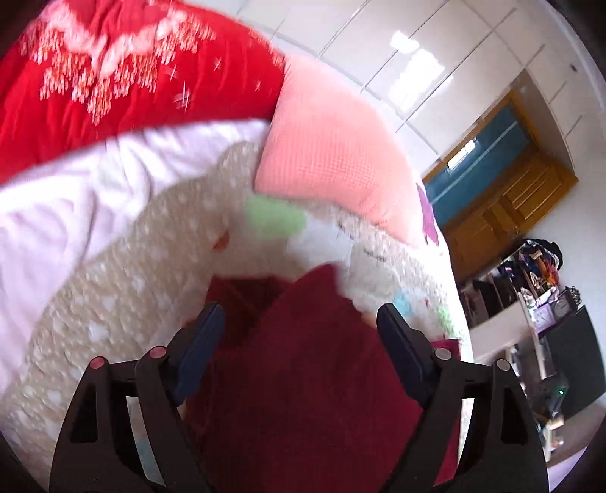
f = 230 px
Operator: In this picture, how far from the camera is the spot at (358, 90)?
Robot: 145.2 cm, roughly.
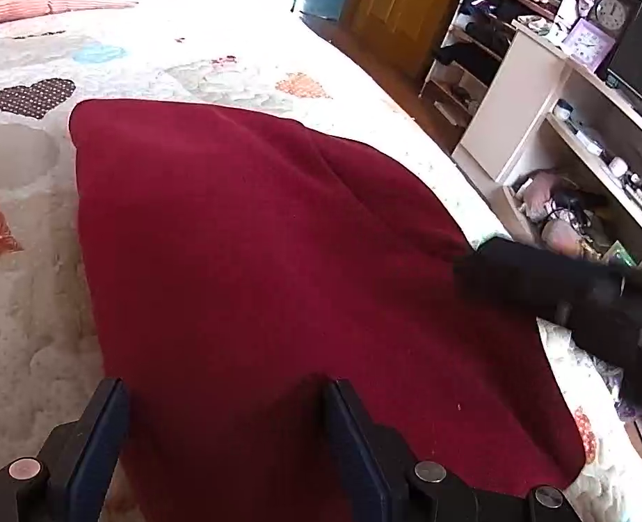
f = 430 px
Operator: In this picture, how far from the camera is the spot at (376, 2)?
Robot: 260.5 cm, roughly.
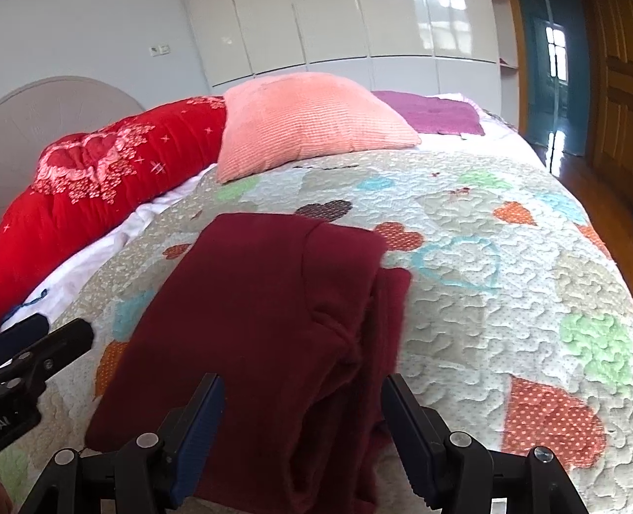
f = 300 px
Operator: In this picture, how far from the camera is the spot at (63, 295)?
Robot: 38.7 cm, roughly.
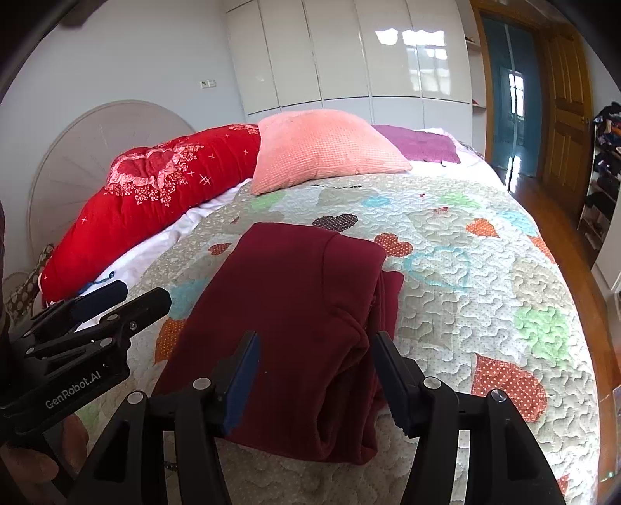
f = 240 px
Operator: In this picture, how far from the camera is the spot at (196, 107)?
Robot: 143.2 cm, roughly.
